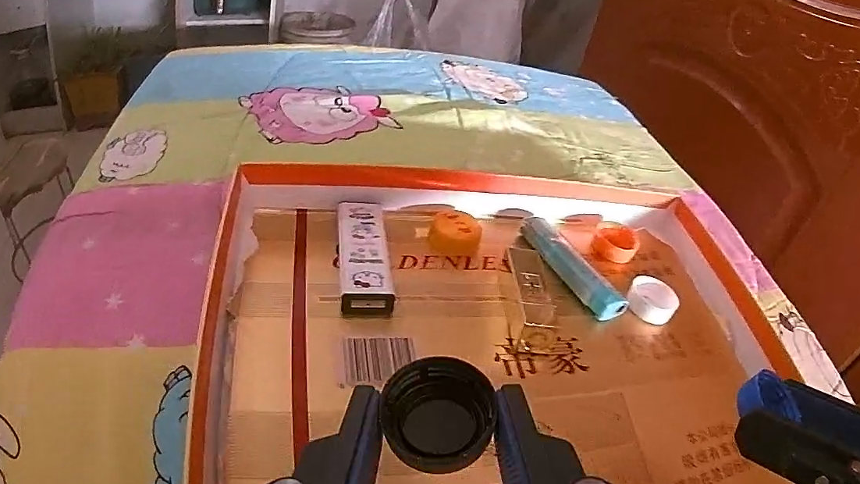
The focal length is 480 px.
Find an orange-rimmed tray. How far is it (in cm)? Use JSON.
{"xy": [222, 263], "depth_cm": 19.9}
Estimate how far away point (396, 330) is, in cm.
21.6
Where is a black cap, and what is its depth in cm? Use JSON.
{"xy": [438, 421], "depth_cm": 12.2}
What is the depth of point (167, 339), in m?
0.192
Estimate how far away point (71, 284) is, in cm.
19.5
